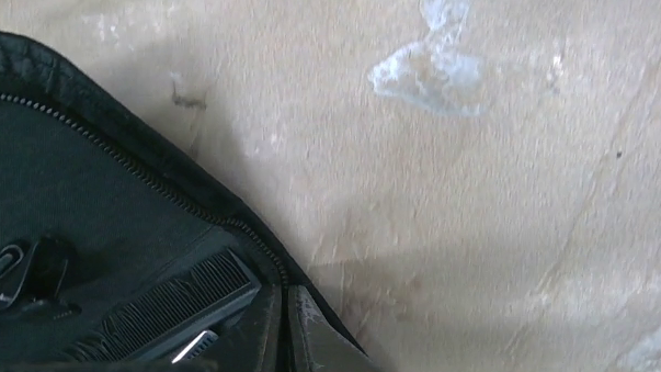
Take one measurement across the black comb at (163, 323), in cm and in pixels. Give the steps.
Actual size ≈ 2.2 cm
Edges: (147, 292), (176, 347)
Apparent size = √((176 - 147)² + (347 - 292)²) = 62 px
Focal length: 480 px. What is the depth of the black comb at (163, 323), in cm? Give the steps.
Depth = focal length × actual size / apparent size = 480 × 2.2 / 62 = 17.0 cm
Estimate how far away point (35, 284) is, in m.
0.162
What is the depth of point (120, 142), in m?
0.139
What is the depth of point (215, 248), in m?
0.154
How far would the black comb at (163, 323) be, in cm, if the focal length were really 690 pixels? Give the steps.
Depth = focal length × actual size / apparent size = 690 × 2.2 / 62 = 24.5 cm
